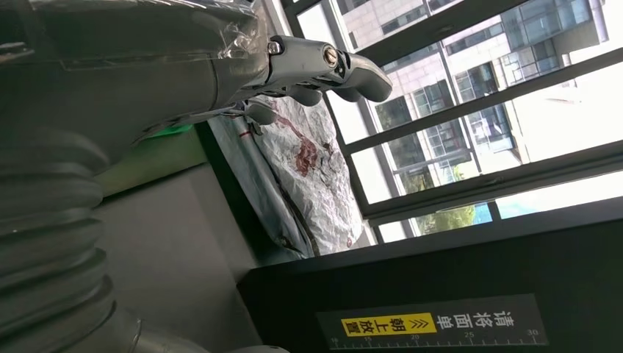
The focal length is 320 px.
How far does the camera sit from point (125, 165)? A rough figure will do.
270 mm
